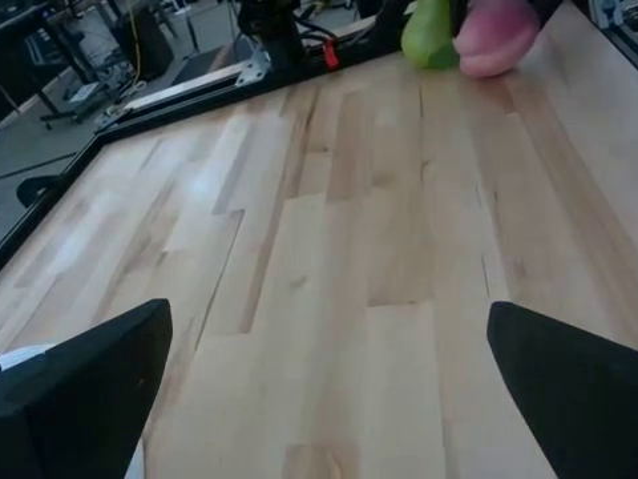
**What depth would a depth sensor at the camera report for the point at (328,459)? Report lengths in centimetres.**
23.8 centimetres, roughly.

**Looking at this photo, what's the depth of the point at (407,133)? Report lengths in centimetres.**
45.4 centimetres, roughly.

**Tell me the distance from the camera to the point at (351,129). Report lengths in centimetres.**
I'd say 49.8 centimetres.

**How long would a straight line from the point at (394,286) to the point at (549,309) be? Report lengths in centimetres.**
It's about 9.9 centimetres.

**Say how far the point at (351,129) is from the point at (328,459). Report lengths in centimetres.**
About 36.1 centimetres.

